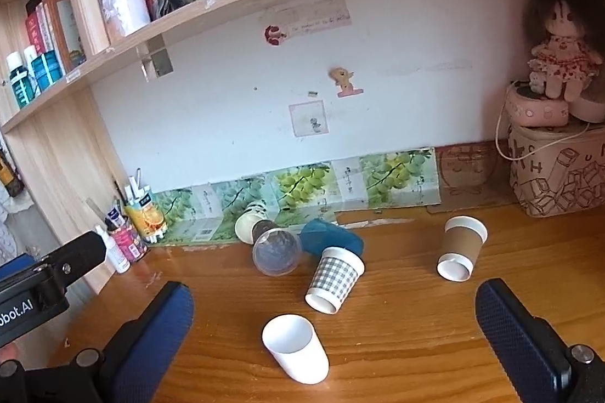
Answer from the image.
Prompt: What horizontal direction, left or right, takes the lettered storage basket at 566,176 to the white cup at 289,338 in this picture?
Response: Left

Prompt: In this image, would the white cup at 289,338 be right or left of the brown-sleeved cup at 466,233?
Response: Left

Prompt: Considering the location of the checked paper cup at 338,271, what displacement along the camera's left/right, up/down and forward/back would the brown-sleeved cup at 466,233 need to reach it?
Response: 7.6 inches to the left, 2.1 inches down and 0.3 inches forward

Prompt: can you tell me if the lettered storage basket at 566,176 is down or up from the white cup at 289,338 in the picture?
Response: Up

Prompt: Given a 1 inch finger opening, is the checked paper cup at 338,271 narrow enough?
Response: No

